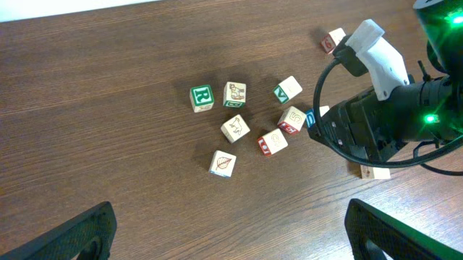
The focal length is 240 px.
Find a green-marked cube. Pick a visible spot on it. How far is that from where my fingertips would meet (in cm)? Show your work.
Where the fingertips would meet: at (229, 213), depth ≈ 9.5 cm
Green-marked cube: at (201, 97), depth ≈ 34.7 cm
Forward = object depth - fingertip depth = 34.7 - 9.5 = 25.2 cm
Right of the fingertips ≈ -4.4 cm
Down from the fingertips ≈ -8.3 cm
Total distance = √(forward² + right² + down²) = √(25.2² + (-4.4)² + (-8.3)²) = 26.9 cm
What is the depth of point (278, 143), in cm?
35.5
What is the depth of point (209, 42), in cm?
40.4
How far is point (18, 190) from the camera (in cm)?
30.4
